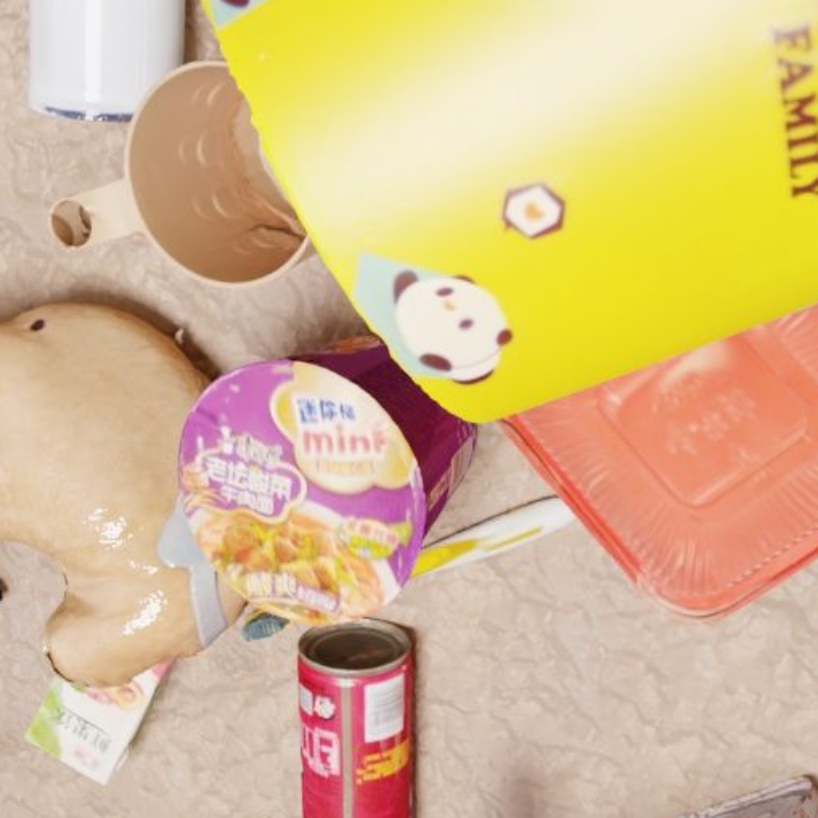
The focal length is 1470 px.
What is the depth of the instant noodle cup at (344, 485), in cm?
62.2
